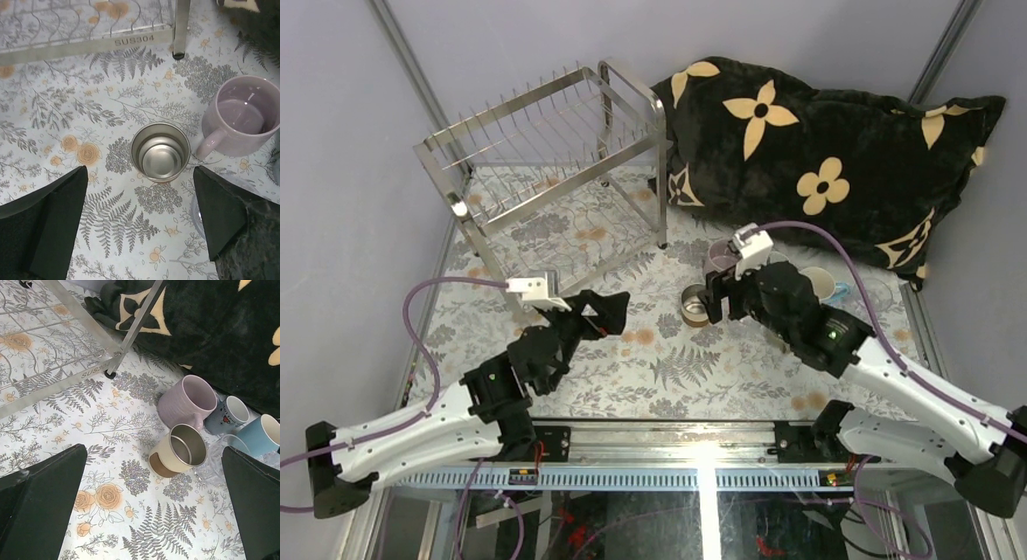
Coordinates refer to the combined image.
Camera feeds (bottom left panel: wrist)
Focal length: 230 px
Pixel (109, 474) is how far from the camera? 37.0 cm
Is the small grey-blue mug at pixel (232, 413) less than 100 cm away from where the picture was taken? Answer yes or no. yes
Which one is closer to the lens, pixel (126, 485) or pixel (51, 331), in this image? pixel (126, 485)
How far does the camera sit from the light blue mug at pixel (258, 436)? 47.7 cm
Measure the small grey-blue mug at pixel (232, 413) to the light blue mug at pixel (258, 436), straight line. 8.4 cm
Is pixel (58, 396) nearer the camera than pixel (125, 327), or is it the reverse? pixel (58, 396)
